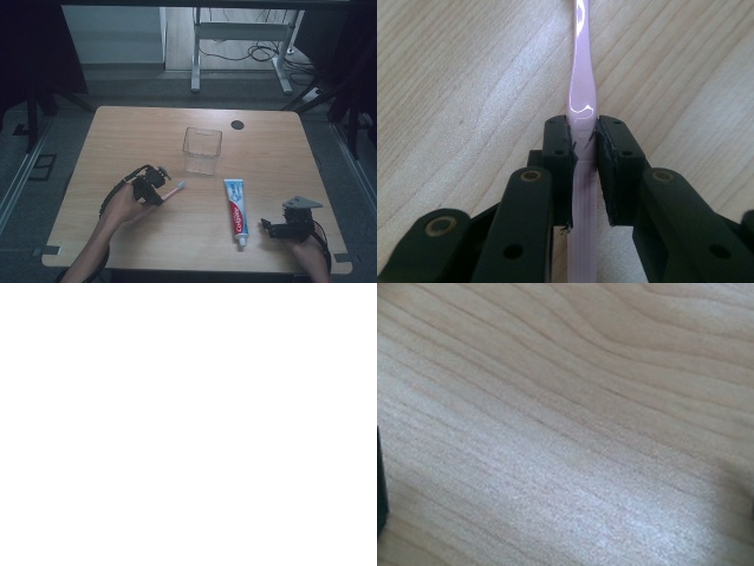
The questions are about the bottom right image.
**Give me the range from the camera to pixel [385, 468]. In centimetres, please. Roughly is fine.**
10

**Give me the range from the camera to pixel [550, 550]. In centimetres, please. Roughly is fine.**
10

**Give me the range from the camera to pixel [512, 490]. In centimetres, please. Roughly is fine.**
10

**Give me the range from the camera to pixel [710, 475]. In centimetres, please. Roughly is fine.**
11

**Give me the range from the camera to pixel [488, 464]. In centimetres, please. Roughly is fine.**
10

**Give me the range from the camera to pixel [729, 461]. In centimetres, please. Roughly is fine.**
11

